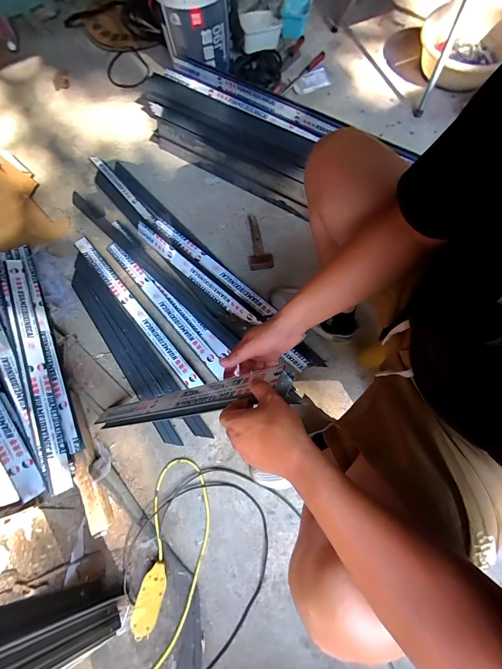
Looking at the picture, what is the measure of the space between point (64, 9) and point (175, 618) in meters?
2.938

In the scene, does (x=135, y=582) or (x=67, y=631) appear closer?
(x=67, y=631)

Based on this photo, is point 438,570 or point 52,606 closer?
point 438,570

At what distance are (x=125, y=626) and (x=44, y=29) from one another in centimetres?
273.9

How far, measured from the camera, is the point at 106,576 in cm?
74.0

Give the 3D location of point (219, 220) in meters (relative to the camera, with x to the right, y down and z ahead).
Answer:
(-0.116, -0.417, 1.068)

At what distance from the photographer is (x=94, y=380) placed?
2.949 feet

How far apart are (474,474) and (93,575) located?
90.3cm

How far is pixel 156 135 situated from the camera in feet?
3.982

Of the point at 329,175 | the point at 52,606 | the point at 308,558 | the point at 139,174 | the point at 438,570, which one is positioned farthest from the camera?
the point at 139,174

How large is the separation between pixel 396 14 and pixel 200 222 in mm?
1618

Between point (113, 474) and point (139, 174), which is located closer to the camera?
point (113, 474)

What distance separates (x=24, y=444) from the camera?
792 millimetres

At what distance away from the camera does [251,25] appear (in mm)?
1389

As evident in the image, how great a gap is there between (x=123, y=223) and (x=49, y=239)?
0.286m

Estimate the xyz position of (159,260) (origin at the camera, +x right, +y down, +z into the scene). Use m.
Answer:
(-0.318, -0.257, 1.012)

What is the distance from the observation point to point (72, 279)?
1033 millimetres

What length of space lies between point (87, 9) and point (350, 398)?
2.522 meters

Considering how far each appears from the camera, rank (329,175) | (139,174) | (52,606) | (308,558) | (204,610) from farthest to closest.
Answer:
(139,174), (204,610), (52,606), (329,175), (308,558)

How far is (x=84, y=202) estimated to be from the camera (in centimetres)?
111.4

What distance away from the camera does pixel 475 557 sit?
1.080 feet

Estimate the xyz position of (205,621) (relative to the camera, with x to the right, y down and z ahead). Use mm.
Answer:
(-111, 700, 715)

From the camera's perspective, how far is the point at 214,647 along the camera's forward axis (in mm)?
696
